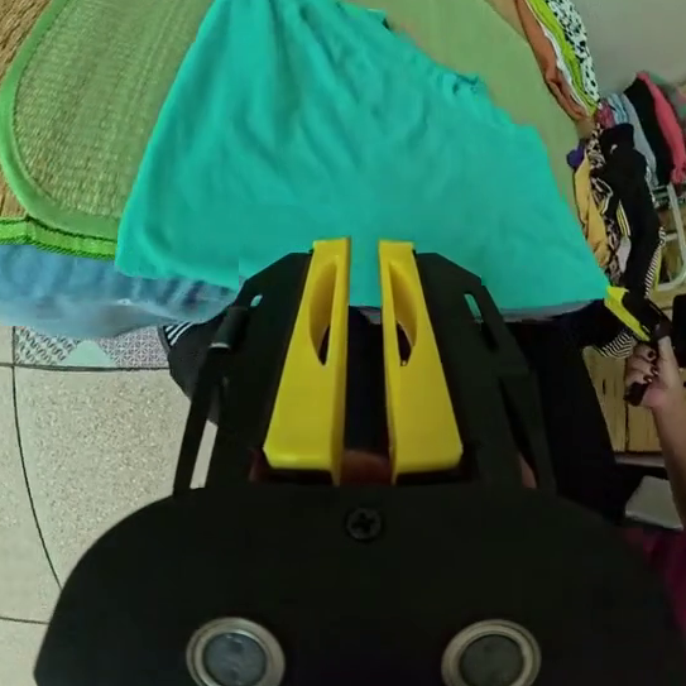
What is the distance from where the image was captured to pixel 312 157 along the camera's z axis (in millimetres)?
284

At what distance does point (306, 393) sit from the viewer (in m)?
0.078

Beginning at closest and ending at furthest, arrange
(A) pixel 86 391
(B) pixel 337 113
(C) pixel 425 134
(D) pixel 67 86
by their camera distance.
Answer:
1. (D) pixel 67 86
2. (B) pixel 337 113
3. (C) pixel 425 134
4. (A) pixel 86 391

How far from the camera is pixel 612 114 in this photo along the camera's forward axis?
3.320 ft

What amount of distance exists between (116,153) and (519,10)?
1.297 meters

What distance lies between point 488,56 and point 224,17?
639mm

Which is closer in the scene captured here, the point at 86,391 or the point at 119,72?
the point at 119,72

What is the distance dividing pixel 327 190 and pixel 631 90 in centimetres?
171.2

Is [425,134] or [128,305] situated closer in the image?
[128,305]

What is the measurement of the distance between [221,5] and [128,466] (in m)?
0.906

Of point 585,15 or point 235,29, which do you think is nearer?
point 235,29

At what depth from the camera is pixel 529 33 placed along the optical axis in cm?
71.7

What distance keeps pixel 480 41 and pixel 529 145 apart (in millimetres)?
288

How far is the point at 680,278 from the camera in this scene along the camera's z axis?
1.158 m

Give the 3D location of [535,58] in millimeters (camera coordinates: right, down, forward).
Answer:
(602, -841, 745)

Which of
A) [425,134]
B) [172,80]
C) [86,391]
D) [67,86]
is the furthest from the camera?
[86,391]

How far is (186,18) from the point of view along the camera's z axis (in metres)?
0.220

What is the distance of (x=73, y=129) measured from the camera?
7.20 inches

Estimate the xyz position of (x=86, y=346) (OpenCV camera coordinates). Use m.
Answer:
(-0.580, 0.041, 0.696)

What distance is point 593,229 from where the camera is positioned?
772 millimetres

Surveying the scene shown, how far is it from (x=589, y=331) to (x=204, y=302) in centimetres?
99.7

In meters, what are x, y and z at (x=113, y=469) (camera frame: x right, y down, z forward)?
(-0.535, 0.326, 0.732)

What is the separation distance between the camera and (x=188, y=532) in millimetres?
54
